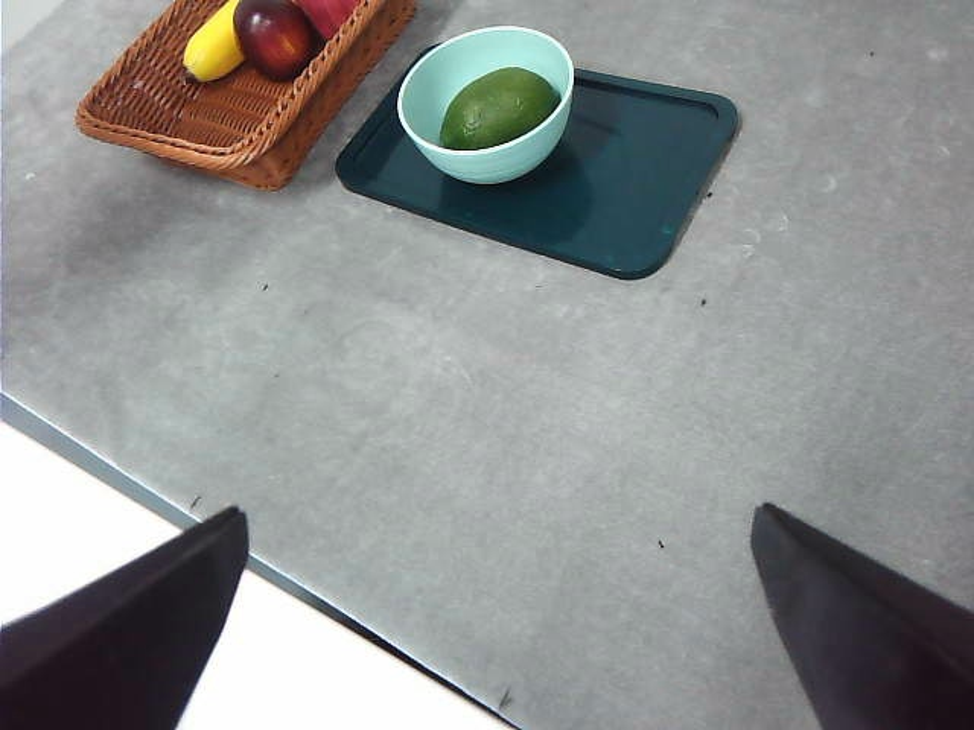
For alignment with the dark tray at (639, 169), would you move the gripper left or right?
Right

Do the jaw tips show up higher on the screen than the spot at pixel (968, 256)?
No

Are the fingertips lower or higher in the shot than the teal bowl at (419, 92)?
Lower

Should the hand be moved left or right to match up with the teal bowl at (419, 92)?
Left

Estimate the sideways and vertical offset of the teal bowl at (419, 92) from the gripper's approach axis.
2.2 in to the left, 2.9 in up

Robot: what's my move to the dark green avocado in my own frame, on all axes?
0.0 in to the left, 2.6 in up, 15.3 in forward

